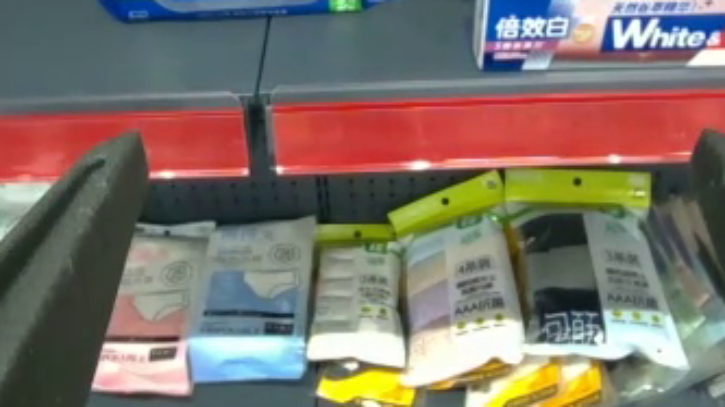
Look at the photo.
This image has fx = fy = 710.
Input: camera to pixel column 658, row 260 distance pls
Output: about 731 mm
Input: How much more distant from the viewpoint is pixel column 218, row 201 than pixel column 662, row 388?
Output: about 178 mm
Input: I need to know if pixel column 66, row 94 is closer than 210 mm to the camera. (yes/no)
Output: no
Input: Determine whether pixel column 214, row 316 is located at a distance greater than 500 mm from the camera. (yes/no)
Output: yes
Input: What's the length of the vector from pixel column 560, row 216 to pixel column 214, row 316?
Output: about 374 mm
Input: Please report the distance between the lens and pixel column 560, row 216.
Output: about 749 mm
